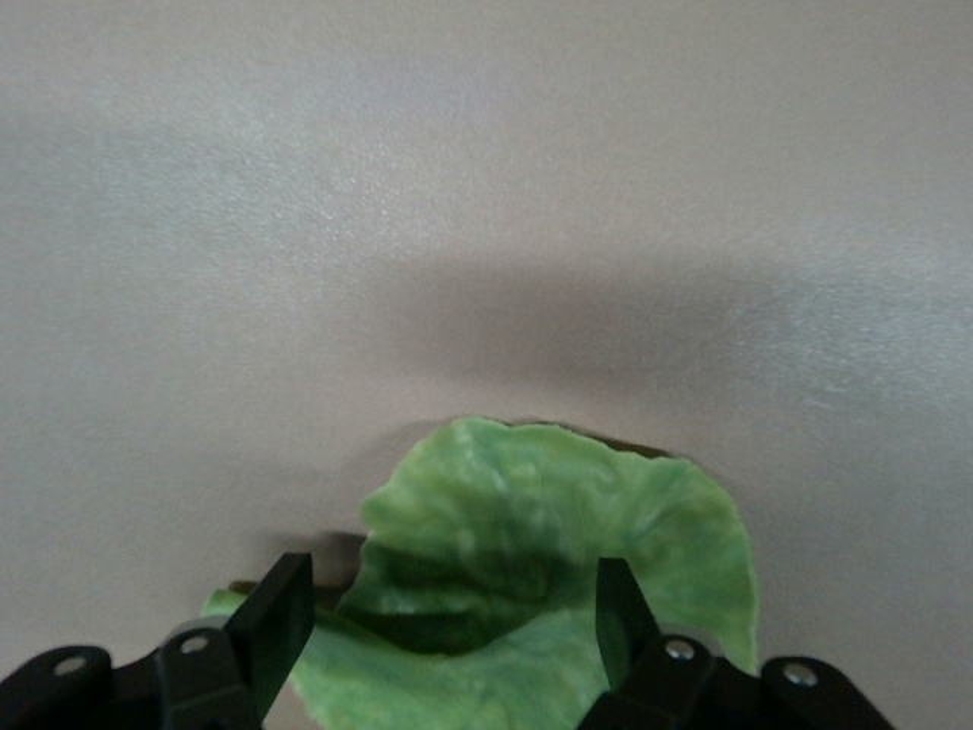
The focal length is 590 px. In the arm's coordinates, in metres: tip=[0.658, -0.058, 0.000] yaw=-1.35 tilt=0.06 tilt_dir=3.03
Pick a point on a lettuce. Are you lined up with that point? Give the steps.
Lettuce: pixel (532, 578)
Going straight down, the gripper lands at: (454, 594)
Error right in the image ≈ 0.022 m
Error up in the image ≈ 0.007 m
Image right, in the arm's axes = (cos(yaw), sin(yaw)) = (cos(-1.35), sin(-1.35)) = (0.219, -0.976)
Image up, in the arm's axes = (-sin(yaw), cos(yaw)) = (0.976, 0.219)
Move = error right · image right + error up · image up = 0.022 · (0.219, -0.976) + 0.007 · (0.976, 0.219) = (0.012, -0.020) m
New position = tip + move = (0.658, -0.058) + (0.012, -0.020) = (0.670, -0.078) m
Distance to move = √(0.012² + (-0.020)²) = 0.023 m
Lined up (within 0.02 m)? 0.023 ≥ 0.02, so no
